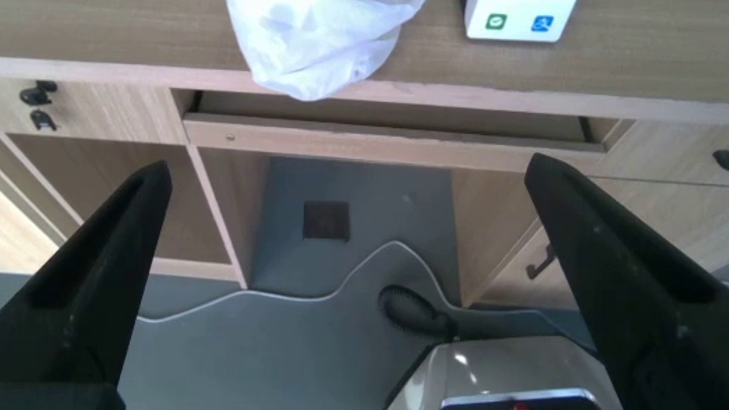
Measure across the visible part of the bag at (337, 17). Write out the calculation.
Real span ≈ 17.2 cm
Opposite edges: (230, 17), (411, 17)
Span in pixels = 411 - 230 = 181 px
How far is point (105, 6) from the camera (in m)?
0.52
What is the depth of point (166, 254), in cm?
99.7
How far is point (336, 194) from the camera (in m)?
1.20
